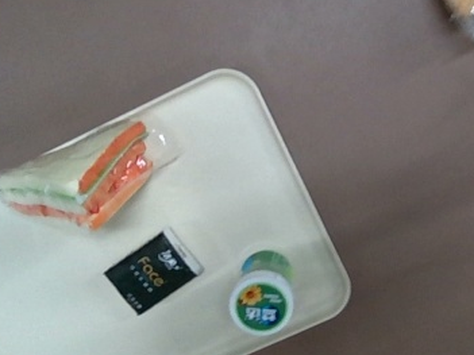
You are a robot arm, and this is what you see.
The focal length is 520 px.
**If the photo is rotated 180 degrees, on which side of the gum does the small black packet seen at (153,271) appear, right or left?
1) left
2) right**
2

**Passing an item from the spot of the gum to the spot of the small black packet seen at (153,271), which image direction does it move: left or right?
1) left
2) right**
1

